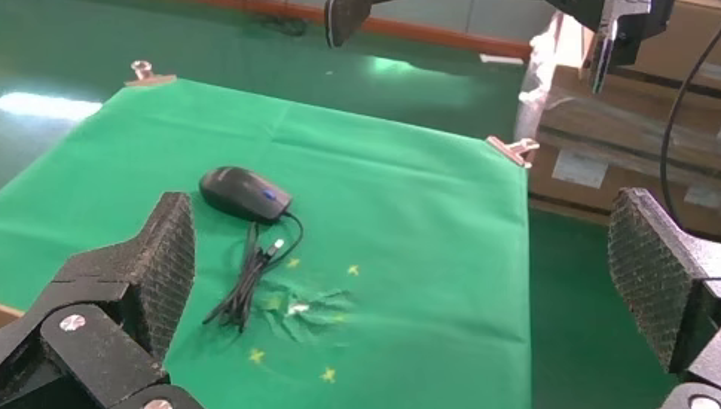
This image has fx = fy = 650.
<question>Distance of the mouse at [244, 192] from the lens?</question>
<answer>approx. 71.8 centimeters</answer>
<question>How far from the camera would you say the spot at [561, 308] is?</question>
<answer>approx. 174.2 centimeters</answer>
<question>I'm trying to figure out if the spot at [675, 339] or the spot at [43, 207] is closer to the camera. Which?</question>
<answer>the spot at [675, 339]</answer>
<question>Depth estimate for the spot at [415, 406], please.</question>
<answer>approx. 55.0 centimeters</answer>
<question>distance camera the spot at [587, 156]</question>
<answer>approx. 181.7 centimeters</answer>
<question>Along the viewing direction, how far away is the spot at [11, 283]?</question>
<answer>approx. 62.2 centimeters</answer>
